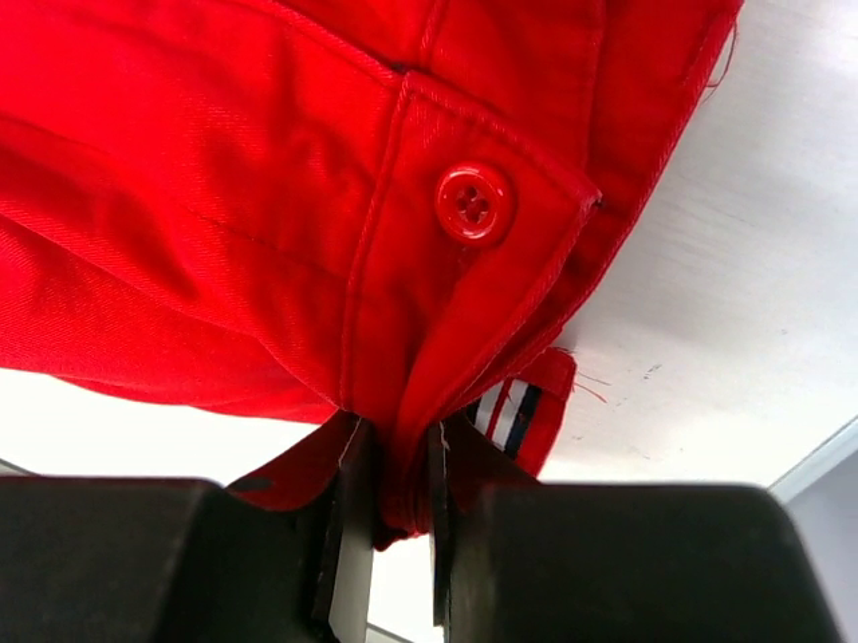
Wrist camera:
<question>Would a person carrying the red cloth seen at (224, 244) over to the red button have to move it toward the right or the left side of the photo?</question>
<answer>Right</answer>
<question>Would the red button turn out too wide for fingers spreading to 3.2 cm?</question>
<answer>No</answer>
